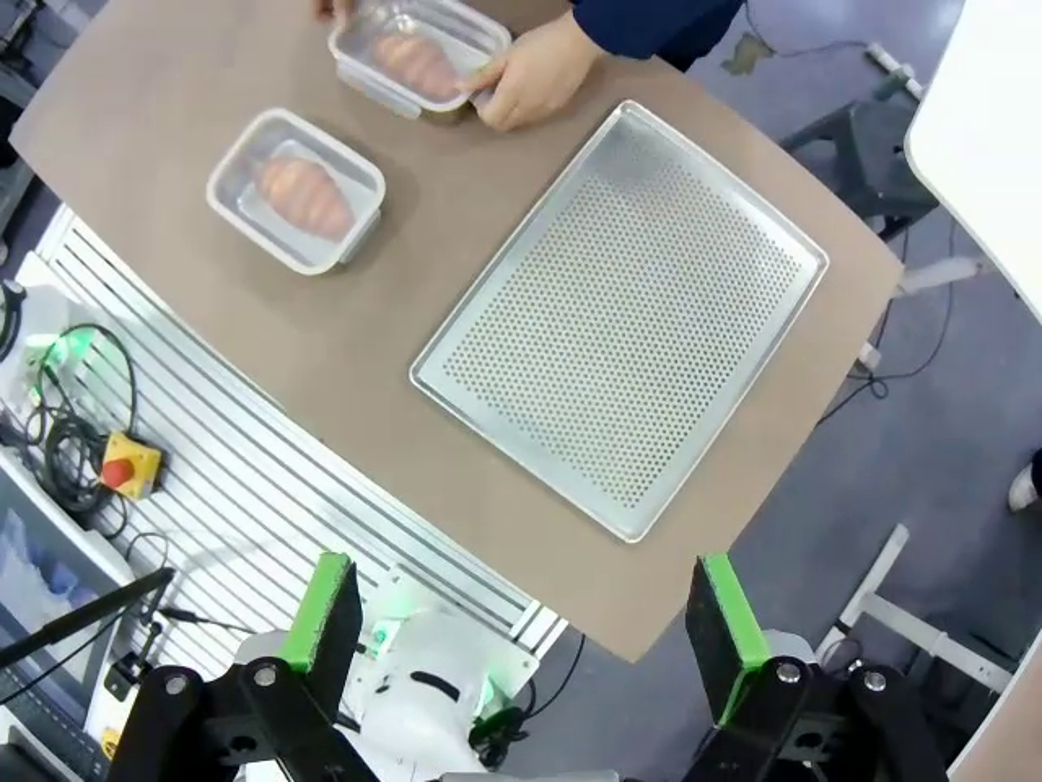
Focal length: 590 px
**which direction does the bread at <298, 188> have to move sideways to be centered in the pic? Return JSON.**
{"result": "right"}

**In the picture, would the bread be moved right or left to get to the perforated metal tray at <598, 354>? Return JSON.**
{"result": "right"}

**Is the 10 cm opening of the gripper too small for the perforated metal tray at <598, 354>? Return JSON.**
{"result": true}

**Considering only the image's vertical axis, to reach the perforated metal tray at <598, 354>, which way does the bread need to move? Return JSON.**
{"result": "down"}

